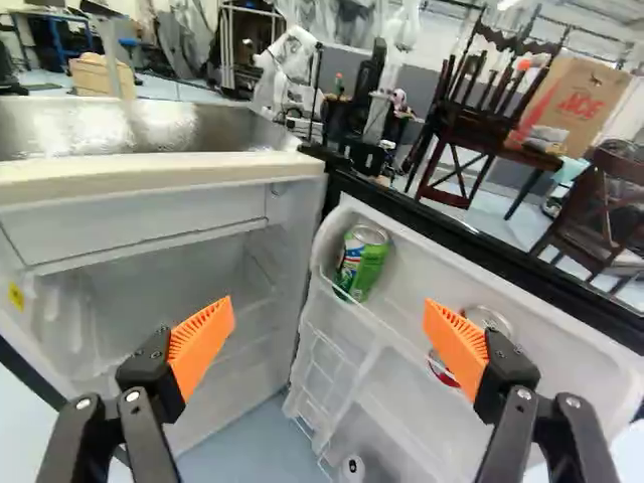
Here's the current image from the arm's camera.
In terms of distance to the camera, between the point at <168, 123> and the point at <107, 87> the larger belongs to the point at <107, 87>.
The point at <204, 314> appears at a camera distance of 15 cm.
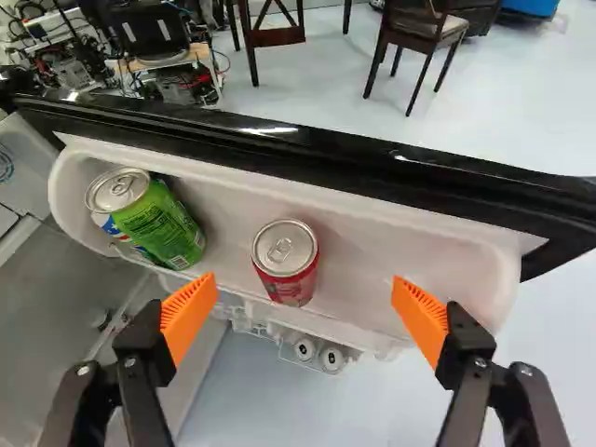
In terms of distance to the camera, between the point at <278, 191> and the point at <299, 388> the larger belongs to the point at <299, 388>.
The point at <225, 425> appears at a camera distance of 64 cm.
